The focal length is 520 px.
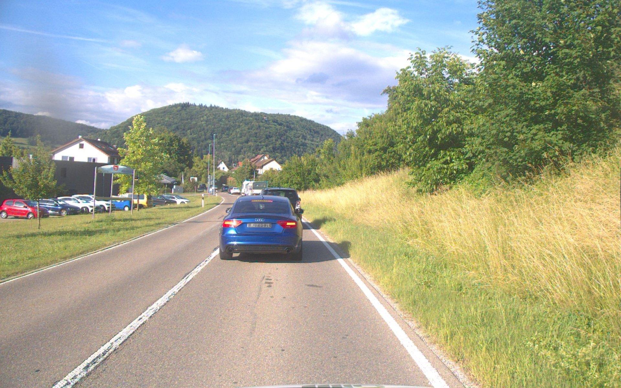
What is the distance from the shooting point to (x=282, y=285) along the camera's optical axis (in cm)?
843

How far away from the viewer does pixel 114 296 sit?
294 inches

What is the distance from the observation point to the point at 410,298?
709 cm

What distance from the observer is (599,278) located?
267 inches

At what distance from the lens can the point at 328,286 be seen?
27.4 ft

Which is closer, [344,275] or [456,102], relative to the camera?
[344,275]

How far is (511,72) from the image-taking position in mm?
14929

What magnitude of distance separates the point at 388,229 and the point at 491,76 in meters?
5.67

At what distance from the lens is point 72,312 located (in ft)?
20.7

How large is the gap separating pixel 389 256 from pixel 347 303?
381 centimetres

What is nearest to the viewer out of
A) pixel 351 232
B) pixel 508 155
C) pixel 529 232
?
pixel 529 232

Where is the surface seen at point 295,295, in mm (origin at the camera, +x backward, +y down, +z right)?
(-7606, 1450, -299)

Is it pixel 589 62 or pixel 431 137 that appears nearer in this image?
pixel 589 62

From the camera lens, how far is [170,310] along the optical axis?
262 inches

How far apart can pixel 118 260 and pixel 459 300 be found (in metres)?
7.51

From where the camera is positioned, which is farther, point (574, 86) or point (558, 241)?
point (574, 86)

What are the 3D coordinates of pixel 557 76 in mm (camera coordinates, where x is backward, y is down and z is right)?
(-13638, -2847, 6307)

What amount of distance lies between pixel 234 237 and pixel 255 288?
256 centimetres

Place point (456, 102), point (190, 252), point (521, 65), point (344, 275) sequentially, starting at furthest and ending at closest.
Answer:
point (456, 102) > point (521, 65) > point (190, 252) > point (344, 275)

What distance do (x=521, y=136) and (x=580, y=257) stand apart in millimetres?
8730

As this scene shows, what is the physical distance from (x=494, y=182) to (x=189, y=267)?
390 inches

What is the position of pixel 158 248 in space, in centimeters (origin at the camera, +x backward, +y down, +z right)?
(-1333, 141, -400)

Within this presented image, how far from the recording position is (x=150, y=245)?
46.5ft
